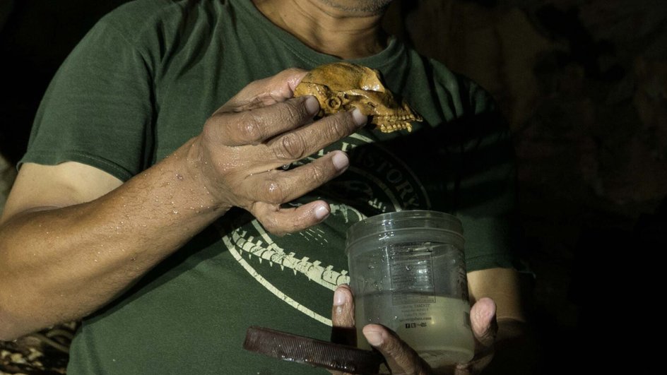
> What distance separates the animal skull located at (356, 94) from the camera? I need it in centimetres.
103.7cm.
